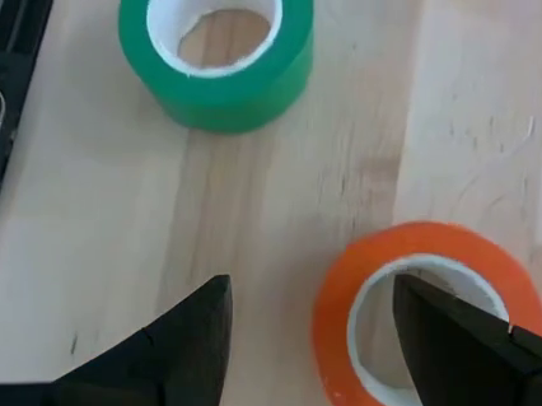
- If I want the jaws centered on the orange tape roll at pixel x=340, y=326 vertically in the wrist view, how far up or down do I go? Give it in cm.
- Down 0.8 cm.
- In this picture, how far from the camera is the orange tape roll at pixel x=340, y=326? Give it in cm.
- 11.1 cm.
